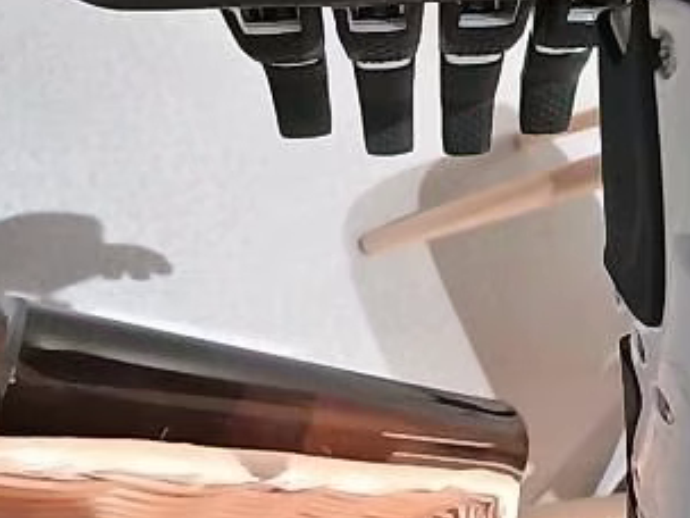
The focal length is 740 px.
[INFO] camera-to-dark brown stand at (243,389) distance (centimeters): 30.4
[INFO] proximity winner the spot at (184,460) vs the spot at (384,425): spot at (184,460)
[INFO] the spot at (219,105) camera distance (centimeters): 74.0
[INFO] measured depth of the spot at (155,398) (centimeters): 28.2
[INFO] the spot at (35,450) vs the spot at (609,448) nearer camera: spot at (35,450)
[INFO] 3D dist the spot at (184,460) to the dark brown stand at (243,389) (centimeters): 6.7
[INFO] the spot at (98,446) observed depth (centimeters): 22.7
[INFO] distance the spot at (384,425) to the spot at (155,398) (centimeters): 10.7
